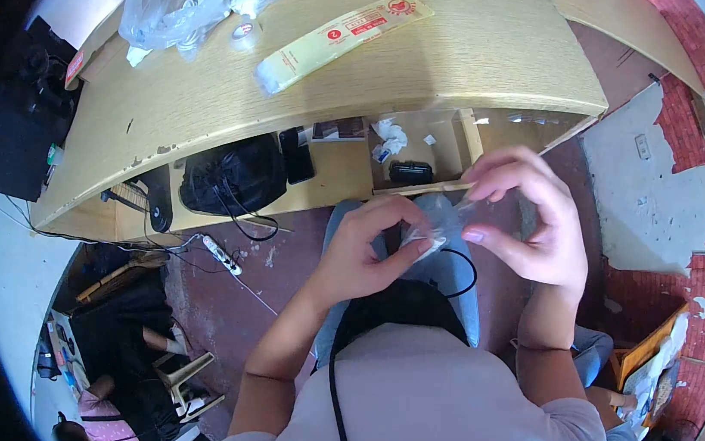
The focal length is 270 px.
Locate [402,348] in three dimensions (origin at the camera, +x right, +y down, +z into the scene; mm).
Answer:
(62, 170, 317)

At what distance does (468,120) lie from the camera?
704 millimetres

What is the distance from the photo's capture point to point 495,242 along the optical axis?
0.562 feet

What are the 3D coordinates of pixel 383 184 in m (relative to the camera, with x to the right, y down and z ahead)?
(0.084, -0.097, 0.710)

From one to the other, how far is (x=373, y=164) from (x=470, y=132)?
0.308 m

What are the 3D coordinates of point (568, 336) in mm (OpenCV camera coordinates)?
(276, 155, 234)

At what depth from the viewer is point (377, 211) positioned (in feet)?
0.794

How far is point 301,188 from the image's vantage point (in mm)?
729

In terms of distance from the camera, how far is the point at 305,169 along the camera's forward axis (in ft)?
2.396

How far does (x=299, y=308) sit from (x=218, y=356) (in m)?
1.368

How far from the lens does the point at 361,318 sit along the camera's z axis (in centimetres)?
40.2

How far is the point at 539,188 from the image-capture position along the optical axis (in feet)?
0.466

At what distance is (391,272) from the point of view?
0.240 m

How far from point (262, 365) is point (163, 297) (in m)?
1.524

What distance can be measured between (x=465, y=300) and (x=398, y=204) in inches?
14.90

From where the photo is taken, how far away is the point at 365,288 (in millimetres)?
239
